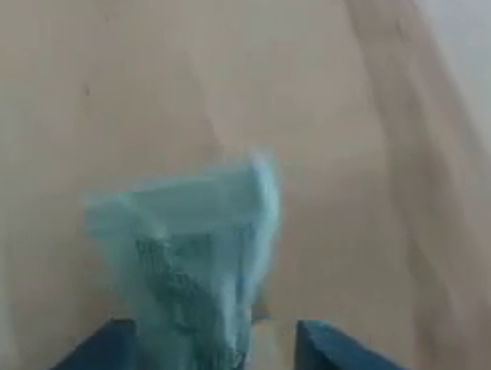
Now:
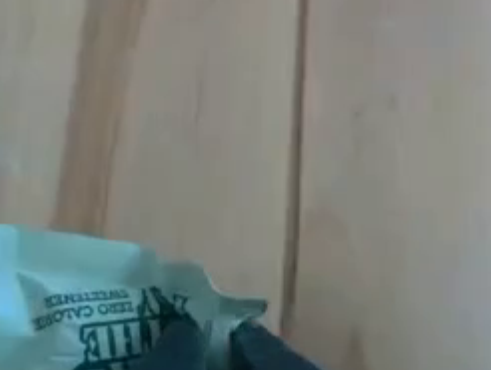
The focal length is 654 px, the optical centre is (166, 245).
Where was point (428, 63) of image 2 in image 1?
out of view
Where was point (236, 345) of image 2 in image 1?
on the gripper
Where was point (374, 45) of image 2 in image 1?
out of view
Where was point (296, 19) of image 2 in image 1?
out of view
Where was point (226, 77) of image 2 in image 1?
out of view
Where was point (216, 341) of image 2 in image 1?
on the gripper
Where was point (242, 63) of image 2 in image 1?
out of view
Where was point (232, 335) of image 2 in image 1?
on the gripper
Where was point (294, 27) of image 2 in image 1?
out of view
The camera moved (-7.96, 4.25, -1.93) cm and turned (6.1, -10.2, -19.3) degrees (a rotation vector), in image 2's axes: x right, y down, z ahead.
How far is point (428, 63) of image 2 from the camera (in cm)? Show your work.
Match in image 1: out of view, so can't triangulate
Depth ≈ 13.4 cm
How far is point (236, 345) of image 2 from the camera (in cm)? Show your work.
Match in image 1: it moves with the camera, so can't triangulate
Depth ≈ 9.8 cm
